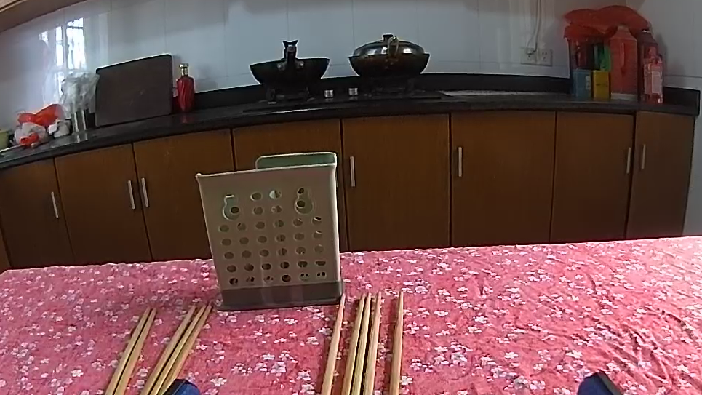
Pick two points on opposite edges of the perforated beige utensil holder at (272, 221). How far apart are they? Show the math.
True size ≈ 12.6 cm
Opposite edges: (208, 235), (337, 226)
Apparent size = √((337 - 208)² + (235 - 226)²) = 129 px
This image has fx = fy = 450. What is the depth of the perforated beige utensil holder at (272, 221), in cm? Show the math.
Distance = focal length · true size / apparent size = 450 · 12.6 / 129 = 44.0 cm
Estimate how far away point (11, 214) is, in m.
1.377
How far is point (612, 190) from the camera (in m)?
1.683
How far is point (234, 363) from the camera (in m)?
0.353
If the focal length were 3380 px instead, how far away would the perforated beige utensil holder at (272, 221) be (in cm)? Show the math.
Distance = focal length · true size / apparent size = 3380 · 12.6 / 129 = 330.1 cm
